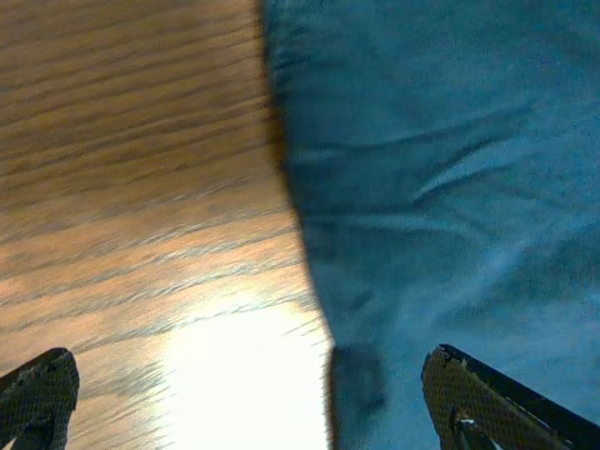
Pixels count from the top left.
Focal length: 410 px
<question>the move, not forward, that aims the claw at the navy cloth at (464, 104)?</question>
<answer>94mm right, 42mm up</answer>
<question>Question for the scene: gripper goes 50mm ahead in its facing direction — is the navy cloth at (464, 104) still beyond it? Reply YES or NO.</question>
<answer>YES</answer>
